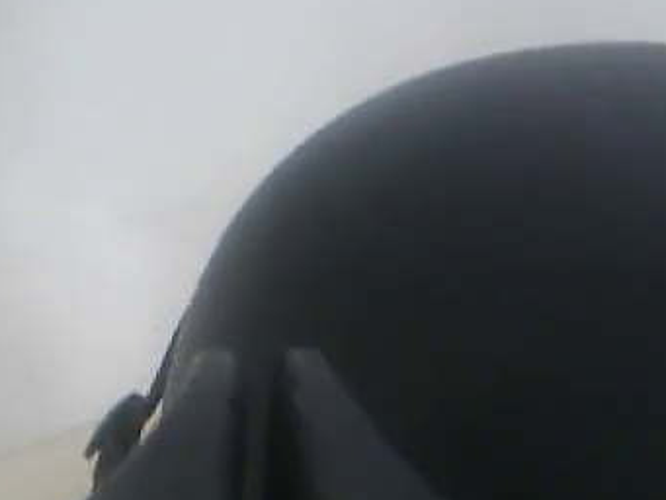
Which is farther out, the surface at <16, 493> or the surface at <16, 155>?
The surface at <16, 493>.
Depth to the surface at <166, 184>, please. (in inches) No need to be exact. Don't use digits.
Twenty-four inches.
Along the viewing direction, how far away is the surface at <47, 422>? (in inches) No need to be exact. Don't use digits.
Twenty-six inches.
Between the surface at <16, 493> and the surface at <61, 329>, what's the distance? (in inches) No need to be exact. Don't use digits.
Five inches.
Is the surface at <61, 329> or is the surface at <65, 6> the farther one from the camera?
The surface at <61, 329>.
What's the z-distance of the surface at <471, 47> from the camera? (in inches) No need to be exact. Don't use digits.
Twenty-seven inches.
